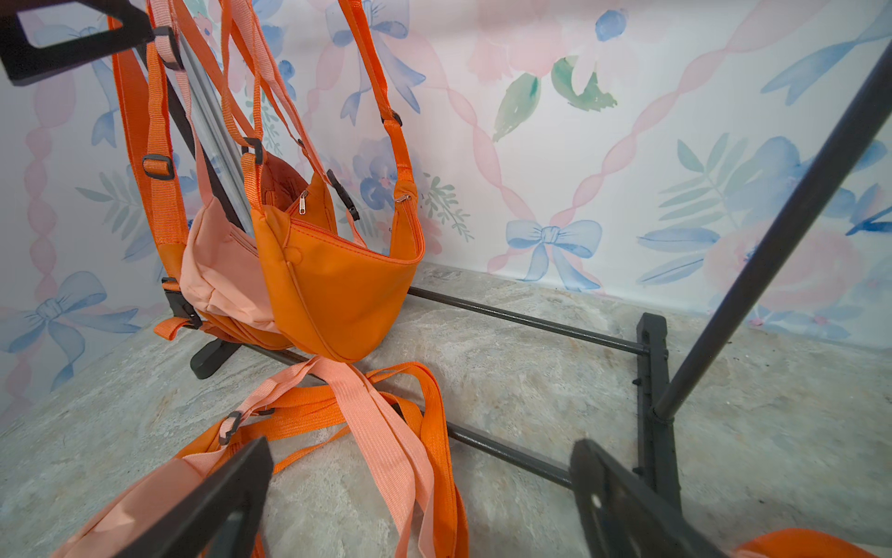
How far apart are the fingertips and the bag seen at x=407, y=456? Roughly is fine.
25 centimeters
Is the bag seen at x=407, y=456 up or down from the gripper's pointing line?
down
